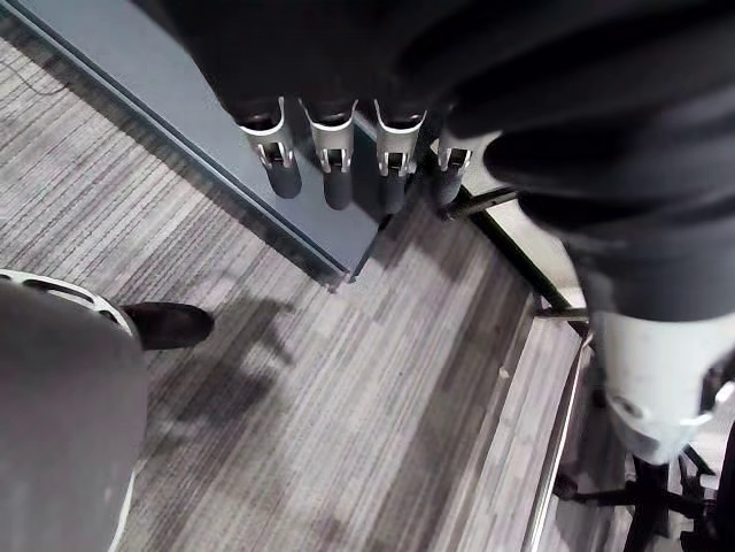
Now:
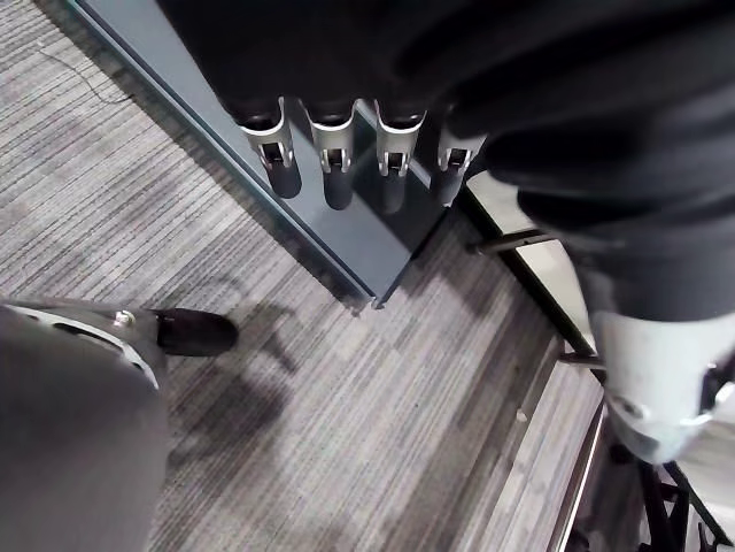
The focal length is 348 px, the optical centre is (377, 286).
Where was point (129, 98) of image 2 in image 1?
[65, 87]
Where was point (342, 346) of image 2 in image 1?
[322, 324]
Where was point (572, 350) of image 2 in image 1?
[549, 305]
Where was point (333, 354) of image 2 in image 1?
[313, 332]
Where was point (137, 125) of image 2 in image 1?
[77, 116]
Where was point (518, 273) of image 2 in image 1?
[491, 234]
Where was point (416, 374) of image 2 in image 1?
[398, 343]
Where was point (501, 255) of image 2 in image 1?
[472, 218]
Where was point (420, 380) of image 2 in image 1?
[403, 349]
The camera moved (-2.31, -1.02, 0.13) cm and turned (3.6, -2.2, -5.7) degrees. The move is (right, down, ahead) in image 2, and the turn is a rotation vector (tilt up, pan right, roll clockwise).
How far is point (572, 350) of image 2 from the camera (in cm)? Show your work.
Match in image 1: (549, 305)
Lens distortion: small
Without the rotation = (549, 305) rotated by (-3.6, 2.2, 5.7) degrees = (563, 346)
Parallax in x = 563 - 572 = -9 px, too small to triangulate
Depth by eye ≈ 99.3 cm
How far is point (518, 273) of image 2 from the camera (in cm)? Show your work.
Match in image 1: (491, 234)
Lens distortion: small
Without the rotation = (491, 234) rotated by (-3.6, 2.2, 5.7) degrees = (509, 268)
Parallax in x = 509 - 518 = -9 px, too small to triangulate
Depth by eye ≈ 91.4 cm
